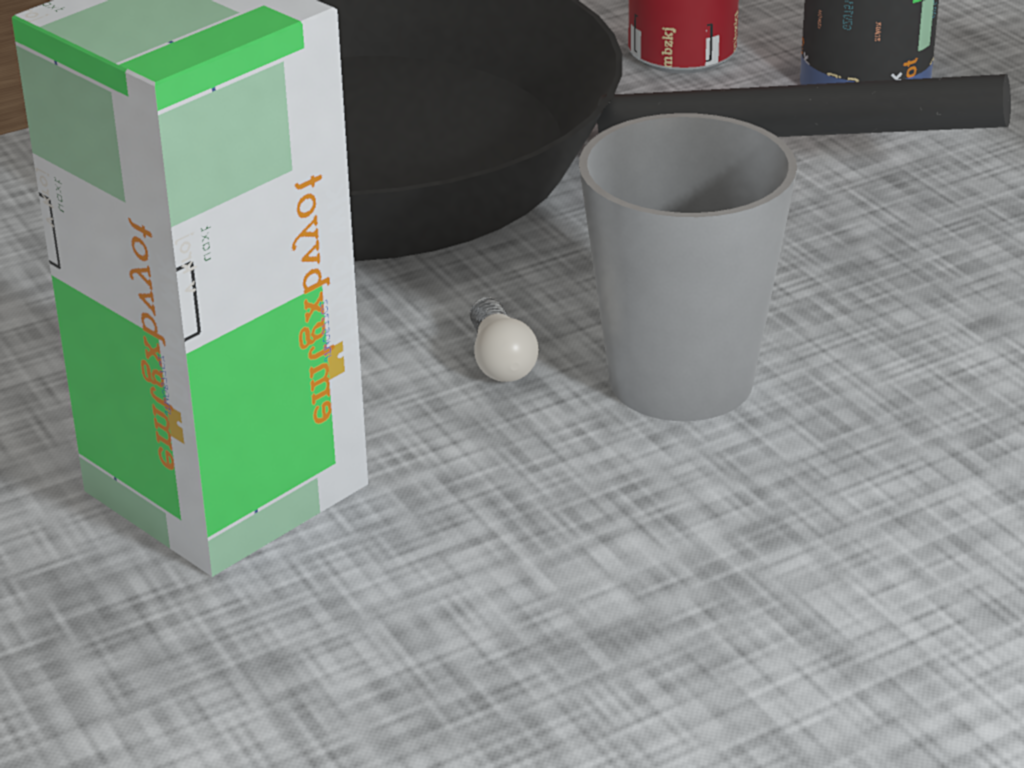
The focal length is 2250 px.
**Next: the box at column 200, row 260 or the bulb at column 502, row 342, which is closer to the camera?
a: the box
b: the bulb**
a

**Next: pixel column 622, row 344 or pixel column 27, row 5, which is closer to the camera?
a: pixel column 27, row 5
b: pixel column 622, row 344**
b

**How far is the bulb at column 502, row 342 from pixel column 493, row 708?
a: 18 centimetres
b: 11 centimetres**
a

